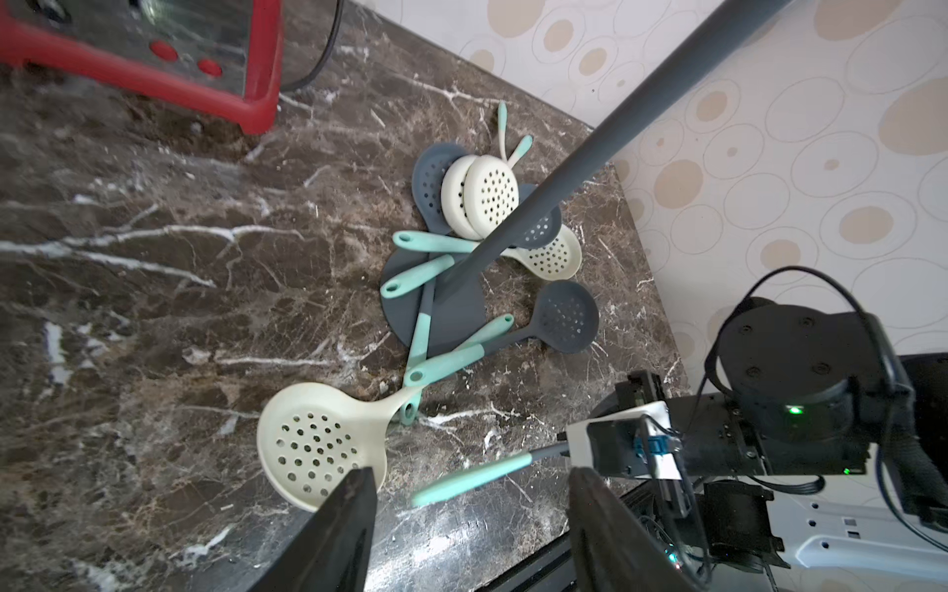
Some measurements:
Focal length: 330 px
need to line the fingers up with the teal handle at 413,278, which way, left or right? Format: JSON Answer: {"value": "left"}
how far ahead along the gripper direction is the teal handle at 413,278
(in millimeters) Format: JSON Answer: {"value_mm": 260}
